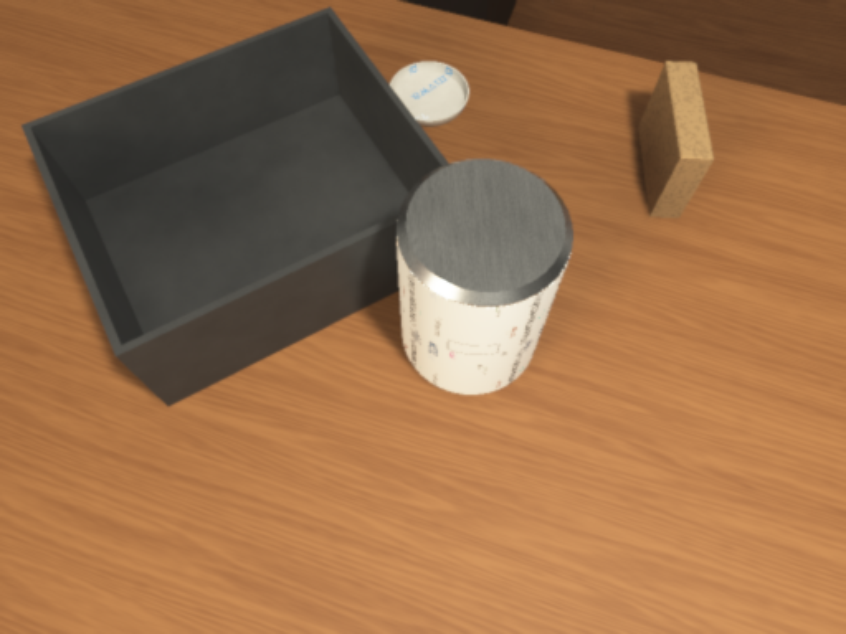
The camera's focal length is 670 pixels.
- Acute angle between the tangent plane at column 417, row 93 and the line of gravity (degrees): 90°
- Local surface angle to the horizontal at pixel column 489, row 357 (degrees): 90°
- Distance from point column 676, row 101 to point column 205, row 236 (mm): 284mm
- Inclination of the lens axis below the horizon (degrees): 63°
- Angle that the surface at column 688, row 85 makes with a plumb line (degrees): 90°
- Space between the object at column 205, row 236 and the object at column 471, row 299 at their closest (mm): 7mm
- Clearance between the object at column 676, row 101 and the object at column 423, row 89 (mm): 114mm
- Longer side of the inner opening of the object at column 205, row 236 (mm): 175mm
